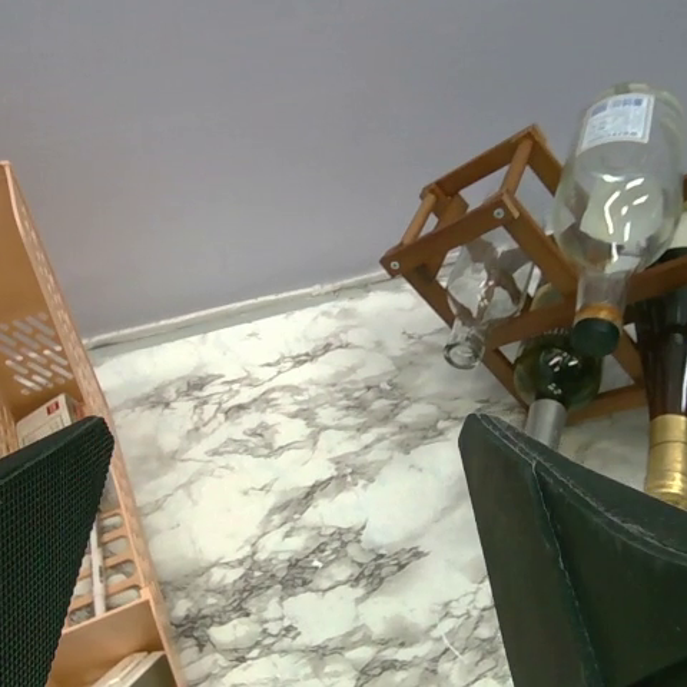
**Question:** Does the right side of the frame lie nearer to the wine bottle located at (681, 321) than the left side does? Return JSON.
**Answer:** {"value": "yes"}

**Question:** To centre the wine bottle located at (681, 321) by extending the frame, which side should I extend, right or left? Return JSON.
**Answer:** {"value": "right"}

